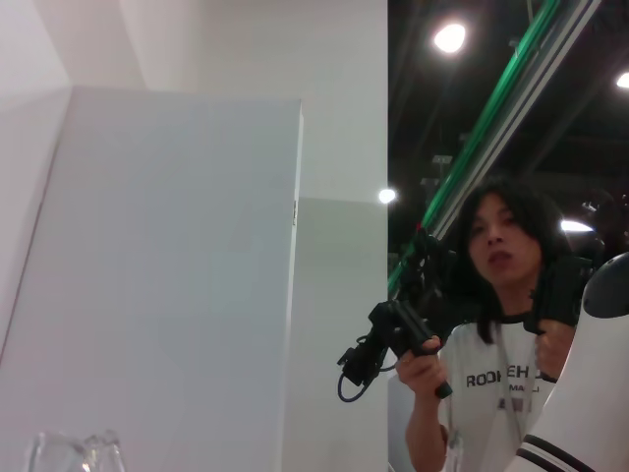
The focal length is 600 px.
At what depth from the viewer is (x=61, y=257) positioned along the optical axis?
2.940ft

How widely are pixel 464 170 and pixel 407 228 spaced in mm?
1846

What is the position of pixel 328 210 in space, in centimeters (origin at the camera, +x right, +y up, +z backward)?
(7.2, 9.9, -211.9)

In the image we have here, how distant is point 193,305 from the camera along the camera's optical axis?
884 mm

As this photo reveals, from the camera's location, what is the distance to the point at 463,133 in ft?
16.08

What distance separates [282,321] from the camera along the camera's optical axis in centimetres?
88.7

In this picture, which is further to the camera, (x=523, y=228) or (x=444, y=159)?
(x=444, y=159)

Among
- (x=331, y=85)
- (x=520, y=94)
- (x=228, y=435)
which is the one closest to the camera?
(x=228, y=435)

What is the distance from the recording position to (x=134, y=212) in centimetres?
93.3

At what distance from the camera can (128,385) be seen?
833 mm

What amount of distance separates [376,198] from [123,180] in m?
1.32

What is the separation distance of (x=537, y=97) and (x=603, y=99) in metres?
1.01

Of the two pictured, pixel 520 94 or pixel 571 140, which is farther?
pixel 571 140

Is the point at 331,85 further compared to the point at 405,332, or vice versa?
the point at 331,85

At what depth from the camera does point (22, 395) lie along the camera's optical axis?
32.18 inches

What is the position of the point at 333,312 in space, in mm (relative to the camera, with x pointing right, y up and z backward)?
(83, -242, -1967)

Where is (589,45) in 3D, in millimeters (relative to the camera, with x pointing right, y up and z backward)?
(1832, 1262, -3946)

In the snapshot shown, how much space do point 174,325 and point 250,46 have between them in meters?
1.78

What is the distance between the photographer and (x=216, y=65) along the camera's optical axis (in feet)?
7.74

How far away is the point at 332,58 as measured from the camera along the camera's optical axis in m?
2.42

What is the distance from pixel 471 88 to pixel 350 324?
3.08 meters

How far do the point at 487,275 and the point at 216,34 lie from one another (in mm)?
1722

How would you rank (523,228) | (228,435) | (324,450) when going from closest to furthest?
(228,435) < (523,228) < (324,450)
